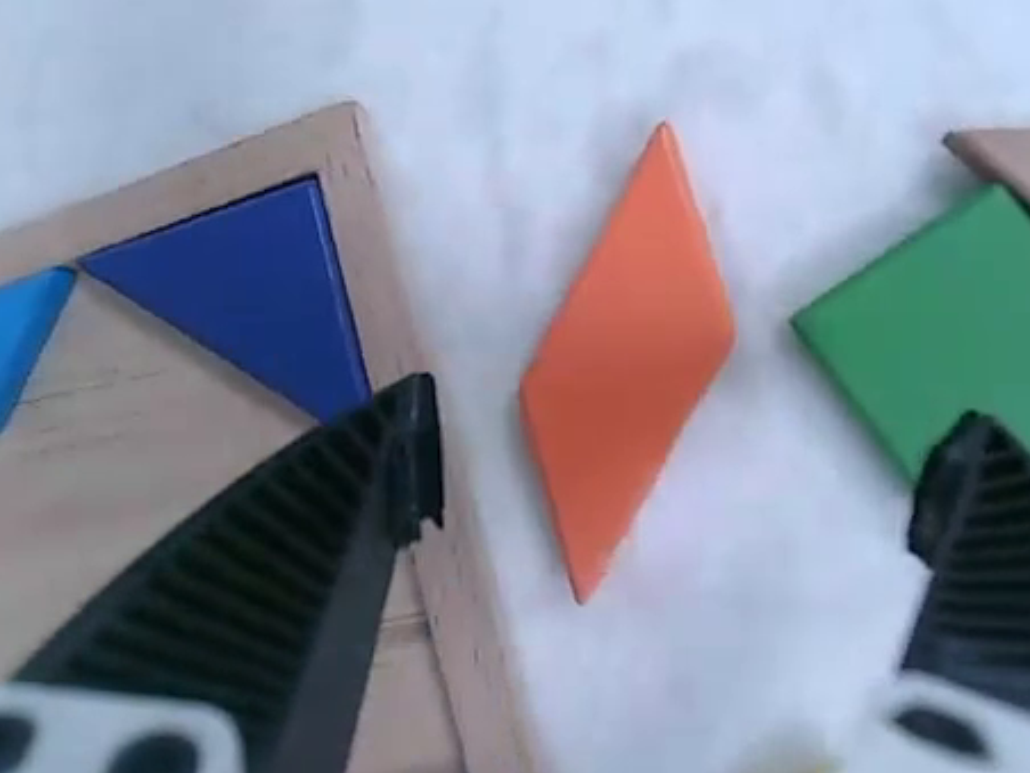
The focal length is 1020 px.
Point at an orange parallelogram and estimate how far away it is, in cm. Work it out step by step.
Position in the image: (643, 334)
Edges: (553, 325), (696, 402)
Size in the image = sqrt((696 - 553)^2 + (402 - 325)^2) = 162 px
Real size: about 2.4 cm
Distance = focal length * real size / size in the image = 1020 * 2.4 / 162 = 15.1 cm
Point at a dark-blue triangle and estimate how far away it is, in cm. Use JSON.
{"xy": [242, 277], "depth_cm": 16.9}
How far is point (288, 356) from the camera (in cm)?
16.6
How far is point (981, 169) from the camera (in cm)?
14.7
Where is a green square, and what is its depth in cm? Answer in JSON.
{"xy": [971, 318], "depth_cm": 14.1}
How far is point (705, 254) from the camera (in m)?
0.153
